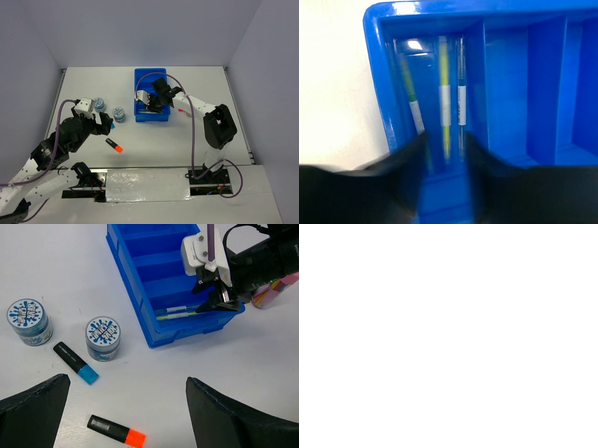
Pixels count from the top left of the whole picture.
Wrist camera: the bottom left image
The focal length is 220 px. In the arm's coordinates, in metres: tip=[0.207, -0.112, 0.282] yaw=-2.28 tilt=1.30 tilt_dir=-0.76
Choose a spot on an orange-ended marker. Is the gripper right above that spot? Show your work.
Orange-ended marker: pixel (117, 431)
Going straight down, the gripper lands at: (109, 423)
Error right in the picture: about 0.013 m
Error up in the picture: about -0.012 m
Picture right, in the arm's axes = (cos(yaw), sin(yaw)) = (cos(-2.28), sin(-2.28)) = (-0.651, -0.759)
Picture up, in the arm's axes = (-sin(yaw), cos(yaw)) = (0.759, -0.651)
Move = error right * picture right + error up * picture up = 0.013 * (-0.651, -0.759) + (-0.012) * (0.759, -0.651) = (-0.018, -0.002) m
Target = tip + move = (0.207, -0.112) + (-0.018, -0.002) = (0.189, -0.114) m
Distance to move = sqrt((-0.018)^2 + (-0.002)^2) = 0.018 m
Lined up (within 0.02 m)? 0.018 < 0.02, so yes
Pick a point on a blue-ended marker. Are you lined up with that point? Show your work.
Blue-ended marker: pixel (75, 363)
Going straight down, the gripper lands at: (109, 423)
Error right in the picture: about -0.072 m
Error up in the picture: about 0.108 m
Picture right, in the arm's axes = (cos(yaw), sin(yaw)) = (cos(-2.28), sin(-2.28)) = (-0.651, -0.759)
Picture up, in the arm's axes = (-sin(yaw), cos(yaw)) = (0.759, -0.651)
Move = error right * picture right + error up * picture up = -0.072 * (-0.651, -0.759) + 0.108 * (0.759, -0.651) = (0.129, -0.016) m
Target = tip + move = (0.207, -0.112) + (0.129, -0.016) = (0.336, -0.128) m
Distance to move = sqrt(0.129^2 + (-0.016)^2) = 0.130 m
Lined up (within 0.02 m)? 0.130 >= 0.02, so no
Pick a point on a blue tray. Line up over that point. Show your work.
Blue tray: pixel (123, 253)
Going straight down, the gripper lands at: (109, 423)
Error right in the picture: about 0.008 m
Error up in the picture: about 0.330 m
Picture right, in the arm's axes = (cos(yaw), sin(yaw)) = (cos(-2.28), sin(-2.28)) = (-0.651, -0.759)
Picture up, in the arm's axes = (-sin(yaw), cos(yaw)) = (0.759, -0.651)
Move = error right * picture right + error up * picture up = 0.008 * (-0.651, -0.759) + 0.330 * (0.759, -0.651) = (0.245, -0.221) m
Target = tip + move = (0.207, -0.112) + (0.245, -0.221) = (0.452, -0.333) m
Distance to move = sqrt(0.245^2 + (-0.221)^2) = 0.330 m
Lined up already (within 0.02 m)? 0.330 >= 0.02, so no
